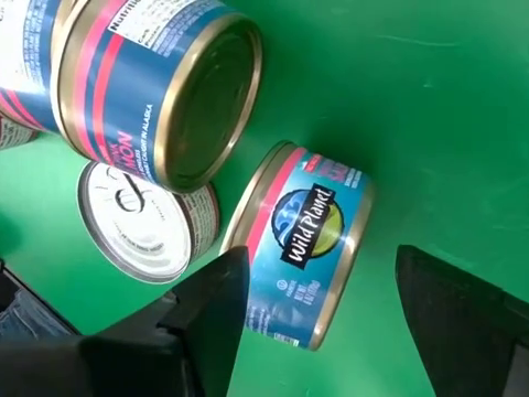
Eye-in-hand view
Prompt: Were the lid seen at [132, 214] exchanged with an item placed at the very middle of the picture, in which direction, left or right, would the lid seen at [132, 214] be carried?
Response: right

Prompt: Suppose one were moved onto the camera's line of sight to the other, both keeping their distances. Which of the blue-label can seen at [4, 29] or the lid seen at [132, 214] would do the blocking?
Response: the blue-label can

Prompt: If the image were displayed upside down on a monitor, which of the lid seen at [132, 214] or the blue-label can seen at [4, 29] would a viewer see further down the screen?
Response: the blue-label can

Prompt: Sweeping your eyes across from the left edge, would the lid seen at [132, 214] be seen before or after the midpoint?
Response: before

Prompt: If the blue-label can seen at [4, 29] were pushed a little toward the right edge of the frame, would it get farther from the centre?
Response: no

Prompt: Would tapping the blue-label can seen at [4, 29] from the left move it closer to the middle of the image?
Response: yes

